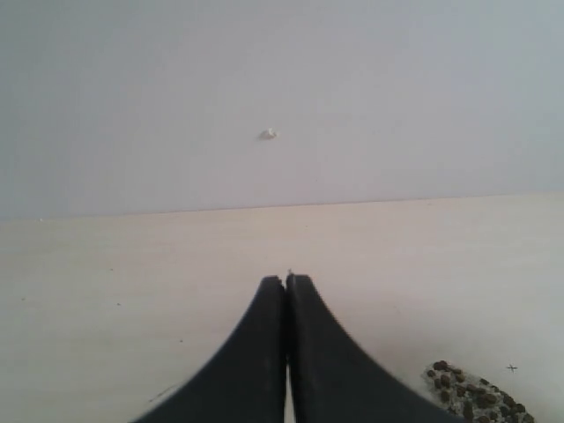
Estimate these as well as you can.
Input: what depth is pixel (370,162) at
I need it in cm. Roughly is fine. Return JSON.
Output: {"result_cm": 72}
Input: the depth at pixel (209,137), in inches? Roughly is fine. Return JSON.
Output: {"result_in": 25}
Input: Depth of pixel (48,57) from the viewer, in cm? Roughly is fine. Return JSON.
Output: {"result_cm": 56}
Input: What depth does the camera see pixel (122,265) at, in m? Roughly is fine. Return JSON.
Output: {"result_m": 0.54}
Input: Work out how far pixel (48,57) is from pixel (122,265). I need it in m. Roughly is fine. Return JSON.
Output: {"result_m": 0.28}
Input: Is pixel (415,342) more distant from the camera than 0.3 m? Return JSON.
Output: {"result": true}
